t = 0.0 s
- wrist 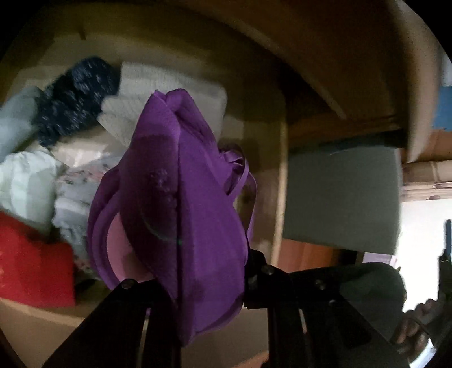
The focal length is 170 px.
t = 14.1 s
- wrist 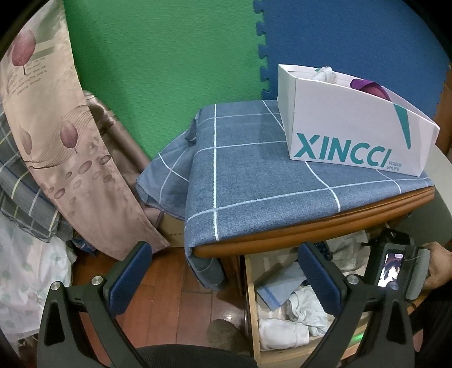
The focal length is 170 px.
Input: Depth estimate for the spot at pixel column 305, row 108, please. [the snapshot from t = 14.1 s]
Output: 6.8 inches
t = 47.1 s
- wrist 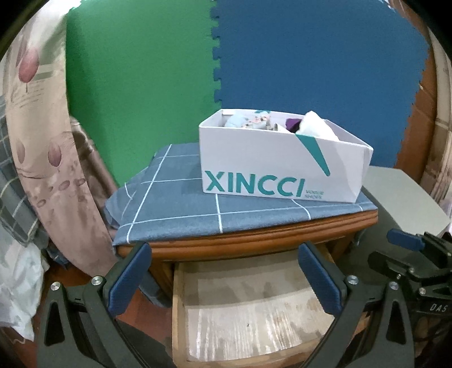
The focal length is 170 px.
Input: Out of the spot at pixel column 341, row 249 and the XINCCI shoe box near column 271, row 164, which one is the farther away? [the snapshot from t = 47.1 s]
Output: The spot at pixel column 341, row 249
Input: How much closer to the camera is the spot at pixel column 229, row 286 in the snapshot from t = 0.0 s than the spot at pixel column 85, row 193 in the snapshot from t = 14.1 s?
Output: 13.2 inches
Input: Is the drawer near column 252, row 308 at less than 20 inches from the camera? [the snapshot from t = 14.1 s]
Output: Yes
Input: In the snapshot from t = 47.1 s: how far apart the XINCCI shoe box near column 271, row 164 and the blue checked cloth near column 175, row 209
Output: 6.3 inches
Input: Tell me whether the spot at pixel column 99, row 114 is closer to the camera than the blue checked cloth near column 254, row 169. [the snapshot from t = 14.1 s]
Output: No
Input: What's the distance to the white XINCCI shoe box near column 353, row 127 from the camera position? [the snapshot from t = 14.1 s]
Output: 6.6 inches
